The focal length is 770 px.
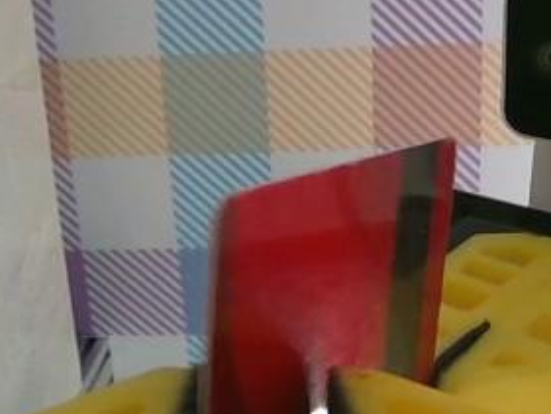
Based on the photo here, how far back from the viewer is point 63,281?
62.1cm

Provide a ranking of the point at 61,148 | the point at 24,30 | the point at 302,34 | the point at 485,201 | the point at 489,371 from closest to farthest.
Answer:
the point at 489,371 < the point at 485,201 < the point at 24,30 < the point at 302,34 < the point at 61,148

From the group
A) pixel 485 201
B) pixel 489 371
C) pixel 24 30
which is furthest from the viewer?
pixel 24 30

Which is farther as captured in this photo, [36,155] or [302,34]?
[302,34]

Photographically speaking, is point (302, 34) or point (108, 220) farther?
point (108, 220)

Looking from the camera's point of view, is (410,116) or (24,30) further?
(410,116)

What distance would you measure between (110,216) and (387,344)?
1.989ft

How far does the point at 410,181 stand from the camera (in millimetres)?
104

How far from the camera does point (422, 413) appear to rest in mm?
79

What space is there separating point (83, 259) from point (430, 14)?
1.231 ft

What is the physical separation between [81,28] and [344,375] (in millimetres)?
590

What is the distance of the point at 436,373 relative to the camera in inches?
4.96

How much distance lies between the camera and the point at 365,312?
0.331 ft

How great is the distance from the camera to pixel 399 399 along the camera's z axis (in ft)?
0.269

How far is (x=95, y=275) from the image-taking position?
715mm

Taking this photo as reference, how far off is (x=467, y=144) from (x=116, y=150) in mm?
299

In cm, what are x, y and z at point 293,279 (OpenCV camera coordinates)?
(0.2, 0.8, 8.7)

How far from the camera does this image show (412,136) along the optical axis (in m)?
0.646

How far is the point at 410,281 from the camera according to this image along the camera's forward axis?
0.357ft

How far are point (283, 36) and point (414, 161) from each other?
0.535 metres

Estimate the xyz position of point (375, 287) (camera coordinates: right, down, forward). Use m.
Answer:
(0.013, 0.010, 0.101)

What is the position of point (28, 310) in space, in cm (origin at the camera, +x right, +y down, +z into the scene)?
(-17.5, 7.3, 55.4)
